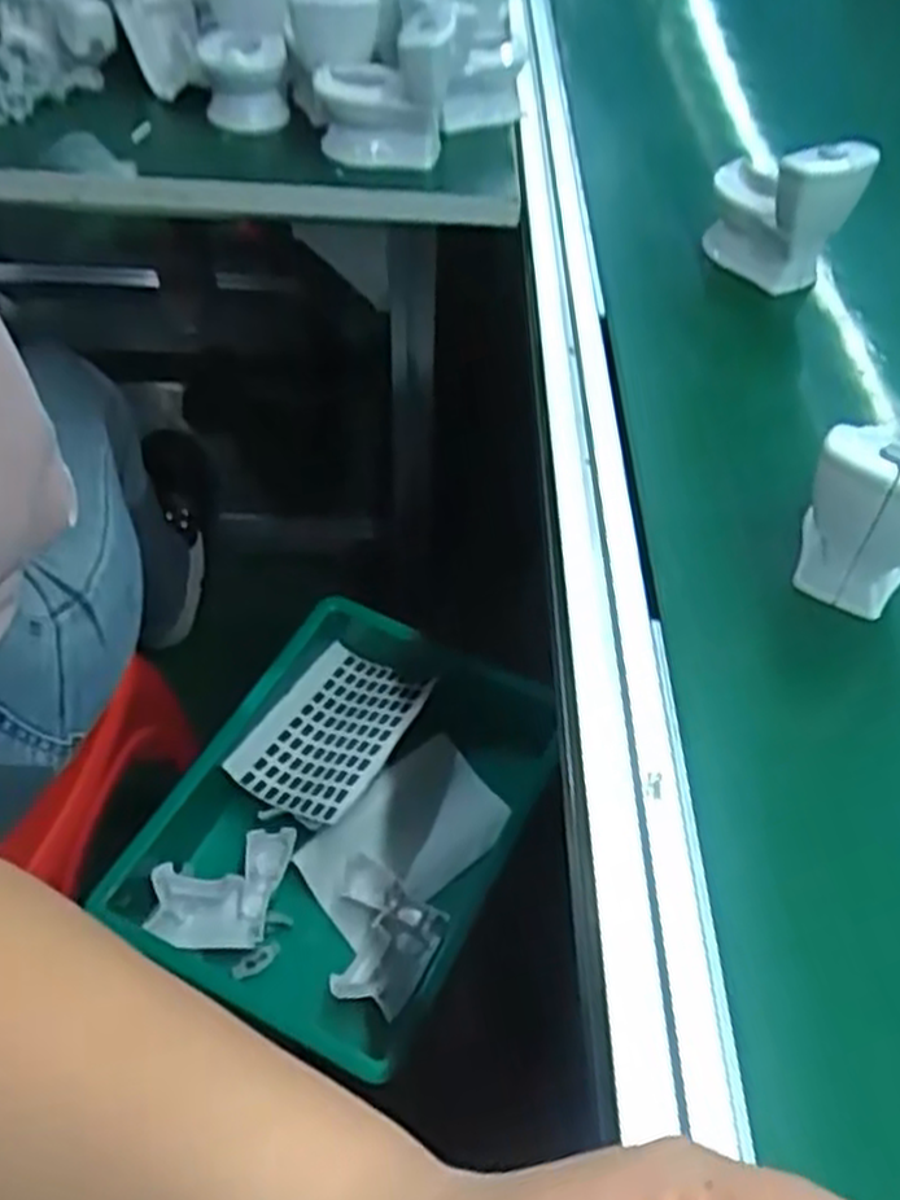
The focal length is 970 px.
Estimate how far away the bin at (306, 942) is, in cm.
84.0
